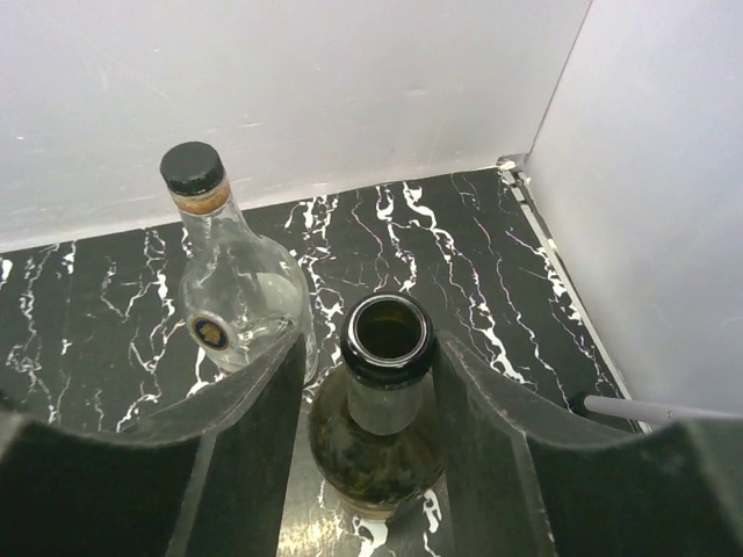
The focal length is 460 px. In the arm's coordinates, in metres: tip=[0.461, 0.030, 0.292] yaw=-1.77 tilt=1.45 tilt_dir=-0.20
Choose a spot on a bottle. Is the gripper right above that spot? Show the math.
Bottle: at (244, 284)
Spot straight below the gripper: (367, 343)
Offset right in the picture ≈ -0.077 m
Offset up in the picture ≈ 0.089 m
Picture right, in the arm's axes = (cos(yaw), sin(yaw)) = (cos(-1.77), sin(-1.77)) = (-0.198, -0.980)
Picture up, in the arm's axes = (-sin(yaw), cos(yaw)) = (0.980, -0.198)
Move = offset right * picture right + offset up * picture up = -0.077 * (-0.198, -0.980) + 0.089 * (0.980, -0.198) = (0.102, 0.058) m
New position = tip + move = (0.461, 0.030) + (0.102, 0.058) = (0.563, 0.088) m
Length of the move = sqrt(0.102^2 + 0.058^2) = 0.117 m
Lined up (within 0.02 m)? 0.117 >= 0.02, so no
